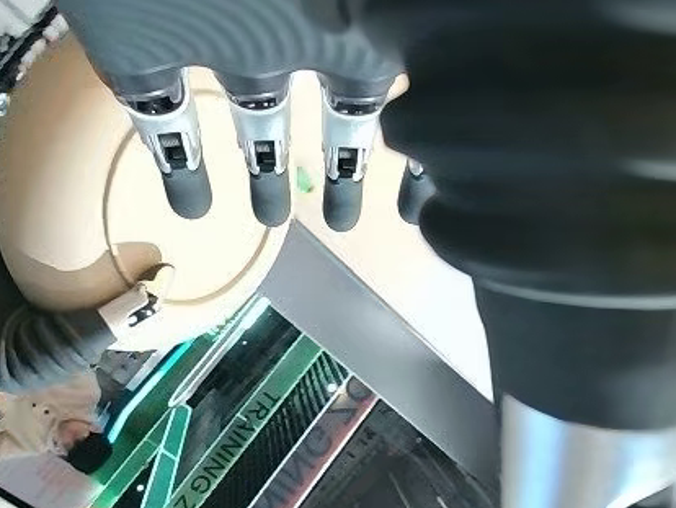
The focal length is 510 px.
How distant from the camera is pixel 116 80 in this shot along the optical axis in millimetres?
102

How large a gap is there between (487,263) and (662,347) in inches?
1.01

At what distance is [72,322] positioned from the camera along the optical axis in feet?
0.864

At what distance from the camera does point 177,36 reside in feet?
0.277

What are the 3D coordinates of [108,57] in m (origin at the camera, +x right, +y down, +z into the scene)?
(-0.040, -0.034, 0.093)

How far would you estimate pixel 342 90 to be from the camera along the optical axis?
0.117m

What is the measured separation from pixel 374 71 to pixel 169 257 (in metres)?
0.212

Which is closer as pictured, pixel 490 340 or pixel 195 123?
pixel 490 340

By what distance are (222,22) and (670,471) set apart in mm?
103

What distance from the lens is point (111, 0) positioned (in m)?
0.077

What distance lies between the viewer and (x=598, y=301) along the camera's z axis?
2.61 inches

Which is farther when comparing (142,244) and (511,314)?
(142,244)

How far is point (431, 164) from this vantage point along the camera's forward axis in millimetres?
72

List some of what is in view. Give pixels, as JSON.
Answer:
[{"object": "plate", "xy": [80, 201]}]

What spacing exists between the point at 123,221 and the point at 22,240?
4.7 cm

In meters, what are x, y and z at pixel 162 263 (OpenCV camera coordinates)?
(-0.097, 0.006, 0.279)

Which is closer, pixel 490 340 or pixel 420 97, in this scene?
pixel 420 97

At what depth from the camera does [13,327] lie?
0.866 ft
